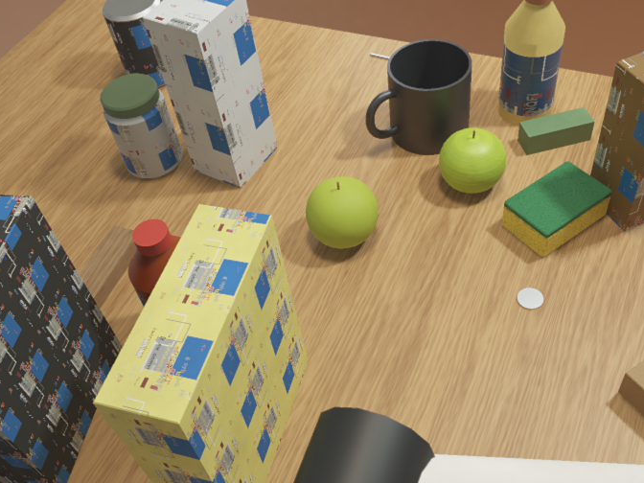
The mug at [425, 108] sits 77.0 cm from the camera.
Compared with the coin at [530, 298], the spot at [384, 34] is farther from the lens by 187.3 cm.
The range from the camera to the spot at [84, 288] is 62.4 cm.
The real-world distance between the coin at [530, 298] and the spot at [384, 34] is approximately 202.9 cm.
